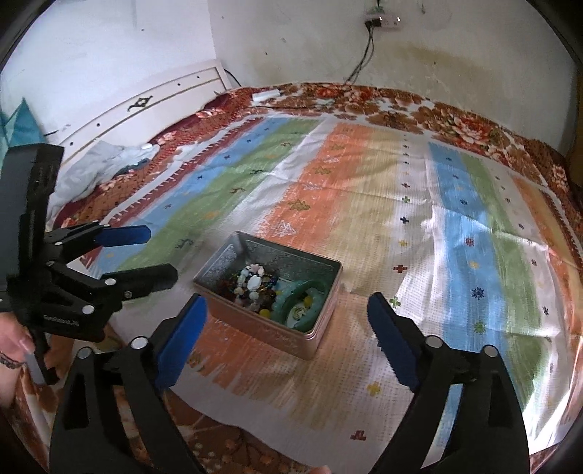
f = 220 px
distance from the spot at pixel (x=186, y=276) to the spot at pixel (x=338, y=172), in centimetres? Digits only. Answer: 37.2
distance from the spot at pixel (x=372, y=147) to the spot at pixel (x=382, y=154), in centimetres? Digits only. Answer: 4.3
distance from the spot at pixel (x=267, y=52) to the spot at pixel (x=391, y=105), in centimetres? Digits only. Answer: 72.8
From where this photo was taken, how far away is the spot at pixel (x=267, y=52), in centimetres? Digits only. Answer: 90.5
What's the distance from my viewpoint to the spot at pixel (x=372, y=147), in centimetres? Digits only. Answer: 55.2
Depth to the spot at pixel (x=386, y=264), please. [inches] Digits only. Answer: 11.6
